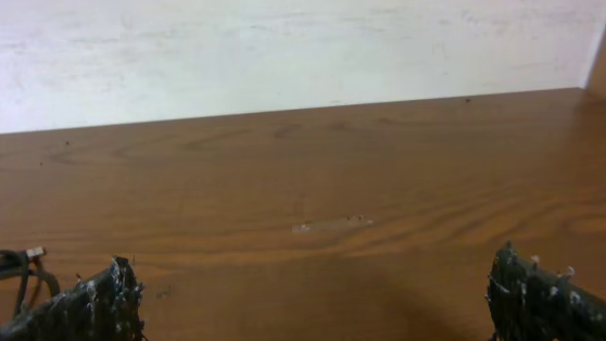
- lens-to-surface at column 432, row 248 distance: 13 inches
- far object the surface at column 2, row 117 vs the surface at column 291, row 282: the surface at column 2, row 117
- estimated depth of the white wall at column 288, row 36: 22 inches
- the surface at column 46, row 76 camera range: 22 inches
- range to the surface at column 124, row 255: 13 inches
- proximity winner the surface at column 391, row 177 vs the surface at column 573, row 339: the surface at column 573, row 339
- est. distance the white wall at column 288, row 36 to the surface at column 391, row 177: 11 inches
